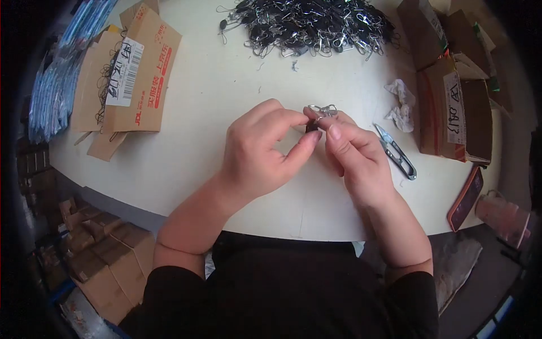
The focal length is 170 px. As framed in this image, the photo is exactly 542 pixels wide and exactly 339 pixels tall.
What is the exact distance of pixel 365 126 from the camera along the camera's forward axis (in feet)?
0.784

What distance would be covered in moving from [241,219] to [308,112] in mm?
204

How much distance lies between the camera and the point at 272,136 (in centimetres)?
14.6

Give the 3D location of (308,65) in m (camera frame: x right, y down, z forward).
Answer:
(0.046, -0.162, 0.229)

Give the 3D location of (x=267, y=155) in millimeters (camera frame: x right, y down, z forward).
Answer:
(-9, -14, 151)

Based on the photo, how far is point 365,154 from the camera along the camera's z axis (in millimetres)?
153

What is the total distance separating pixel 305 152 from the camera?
171 millimetres

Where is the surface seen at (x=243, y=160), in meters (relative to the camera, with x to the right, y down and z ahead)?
(-0.030, -0.009, 0.149)

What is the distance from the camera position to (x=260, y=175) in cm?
15.9

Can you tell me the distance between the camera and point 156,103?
23.4 cm

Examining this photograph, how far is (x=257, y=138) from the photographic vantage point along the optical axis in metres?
0.139

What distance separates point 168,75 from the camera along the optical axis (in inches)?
9.43

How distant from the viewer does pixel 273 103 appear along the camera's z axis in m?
0.155
